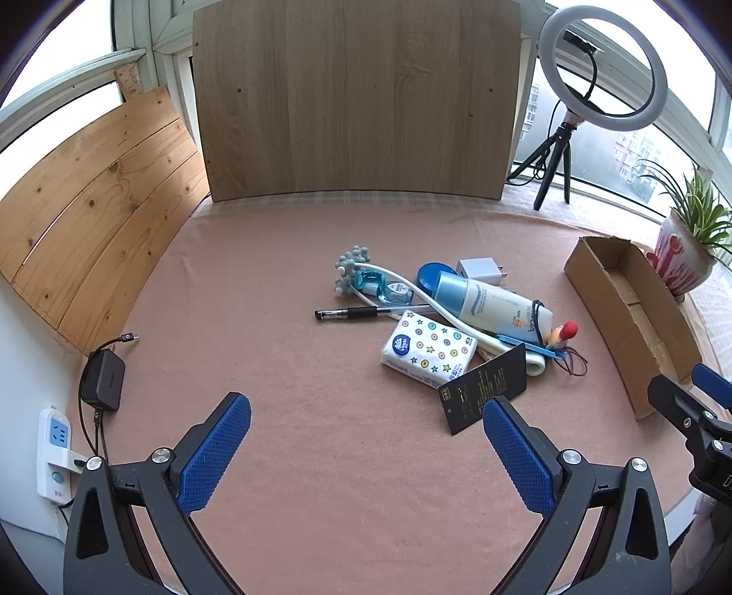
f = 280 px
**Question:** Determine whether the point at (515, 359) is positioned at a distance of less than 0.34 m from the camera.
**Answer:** yes

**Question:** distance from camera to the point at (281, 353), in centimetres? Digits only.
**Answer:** 26.7

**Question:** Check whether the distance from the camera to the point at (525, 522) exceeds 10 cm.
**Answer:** yes

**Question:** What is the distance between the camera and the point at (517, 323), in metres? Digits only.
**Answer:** 0.256

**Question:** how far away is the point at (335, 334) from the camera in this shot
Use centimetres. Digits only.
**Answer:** 28.1

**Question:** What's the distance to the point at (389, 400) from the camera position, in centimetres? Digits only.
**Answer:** 24.0

